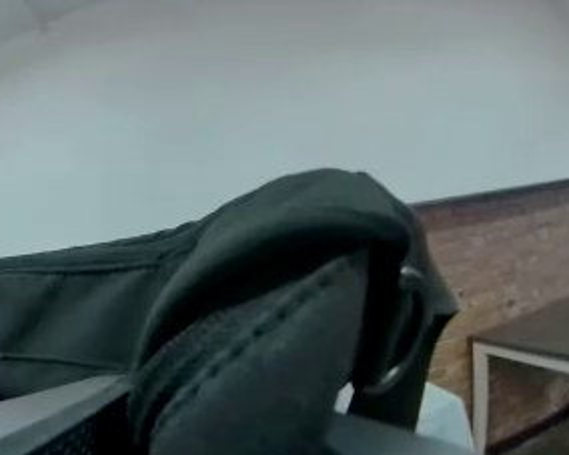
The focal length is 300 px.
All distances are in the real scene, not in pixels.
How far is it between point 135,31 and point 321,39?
3.384 feet

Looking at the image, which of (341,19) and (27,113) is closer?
(27,113)

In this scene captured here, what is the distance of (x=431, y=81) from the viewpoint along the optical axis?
1600 millimetres

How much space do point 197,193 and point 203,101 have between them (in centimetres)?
47.4

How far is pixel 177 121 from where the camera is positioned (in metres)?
1.345

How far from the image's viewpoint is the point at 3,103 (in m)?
1.201

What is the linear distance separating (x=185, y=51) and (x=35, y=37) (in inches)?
42.41

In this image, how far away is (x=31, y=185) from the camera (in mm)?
1163

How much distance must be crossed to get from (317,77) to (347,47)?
280 mm

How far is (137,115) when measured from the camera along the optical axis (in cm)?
131.8

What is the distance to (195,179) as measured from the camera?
1.309 metres

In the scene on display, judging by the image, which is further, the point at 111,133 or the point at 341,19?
the point at 341,19

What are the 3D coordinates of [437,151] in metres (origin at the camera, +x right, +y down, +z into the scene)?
(0.764, -0.362, 1.522)

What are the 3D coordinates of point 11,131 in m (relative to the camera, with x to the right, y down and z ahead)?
(-1.479, -0.586, 1.187)

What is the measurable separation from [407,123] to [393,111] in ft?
0.290

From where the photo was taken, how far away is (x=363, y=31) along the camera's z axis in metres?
1.600

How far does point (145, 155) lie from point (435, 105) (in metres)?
1.491

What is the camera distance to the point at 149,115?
132.9cm

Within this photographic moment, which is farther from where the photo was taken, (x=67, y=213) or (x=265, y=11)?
(x=265, y=11)

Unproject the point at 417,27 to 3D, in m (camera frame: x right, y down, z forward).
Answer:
(0.851, -1.130, 1.666)

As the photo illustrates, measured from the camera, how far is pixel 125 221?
1222 millimetres
